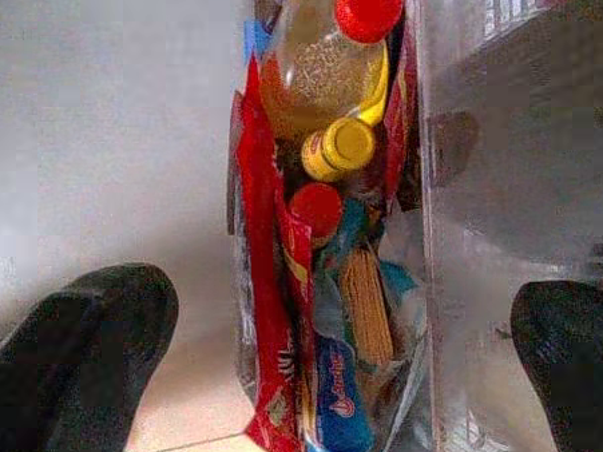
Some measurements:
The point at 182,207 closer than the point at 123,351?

No

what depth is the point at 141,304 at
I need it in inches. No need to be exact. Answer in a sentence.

Its depth is about 3 inches.

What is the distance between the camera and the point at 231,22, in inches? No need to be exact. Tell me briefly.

26 inches or so.

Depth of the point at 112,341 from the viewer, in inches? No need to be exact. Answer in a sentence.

Its depth is about 3 inches.

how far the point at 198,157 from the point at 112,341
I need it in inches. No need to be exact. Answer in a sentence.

My estimate is 23 inches.

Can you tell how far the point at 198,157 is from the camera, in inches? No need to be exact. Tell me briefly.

Somewhere near 26 inches.

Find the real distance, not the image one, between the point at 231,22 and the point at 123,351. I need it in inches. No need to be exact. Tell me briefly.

About 25 inches.

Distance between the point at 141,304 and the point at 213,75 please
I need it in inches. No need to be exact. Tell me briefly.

roughly 24 inches

